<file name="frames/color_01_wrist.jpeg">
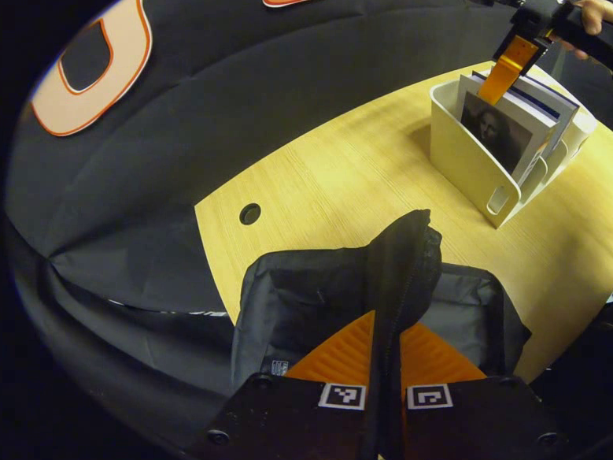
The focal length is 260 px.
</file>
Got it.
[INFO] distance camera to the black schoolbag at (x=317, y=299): 15 inches
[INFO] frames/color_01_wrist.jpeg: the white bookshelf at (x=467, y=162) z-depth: 14 inches
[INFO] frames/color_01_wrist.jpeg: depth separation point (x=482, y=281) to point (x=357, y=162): 9 inches
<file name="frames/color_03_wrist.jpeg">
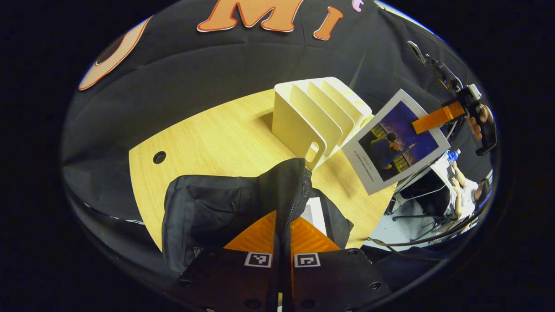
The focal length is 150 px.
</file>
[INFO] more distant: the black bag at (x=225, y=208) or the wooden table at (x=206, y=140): the wooden table
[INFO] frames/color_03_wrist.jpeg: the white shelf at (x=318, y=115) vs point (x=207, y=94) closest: the white shelf at (x=318, y=115)
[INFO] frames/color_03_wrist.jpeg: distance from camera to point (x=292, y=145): 18 inches
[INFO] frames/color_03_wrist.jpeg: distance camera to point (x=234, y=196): 12 inches
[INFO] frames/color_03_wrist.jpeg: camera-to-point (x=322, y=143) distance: 14 inches
